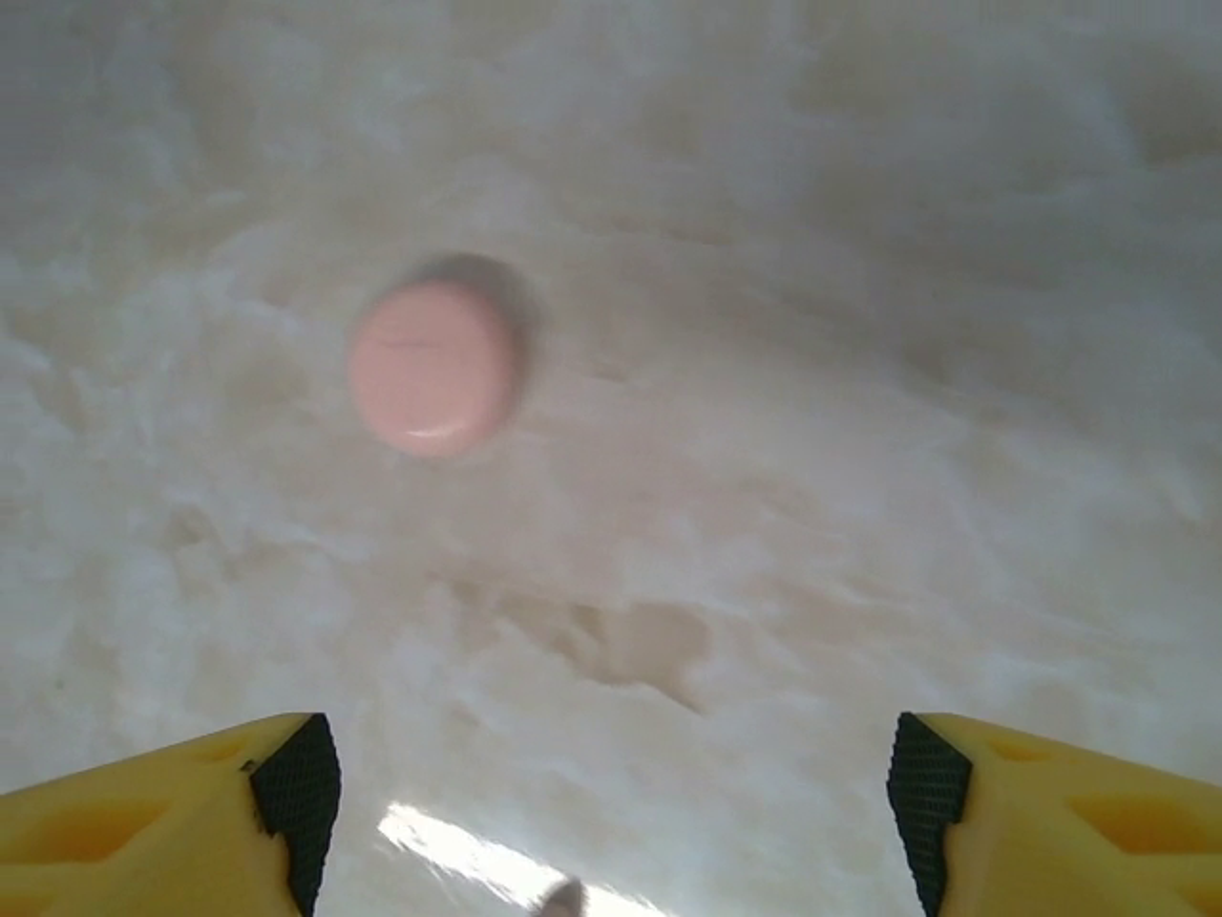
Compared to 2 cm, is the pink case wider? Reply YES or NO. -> YES
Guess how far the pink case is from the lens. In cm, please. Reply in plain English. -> Close to 21.3 cm.
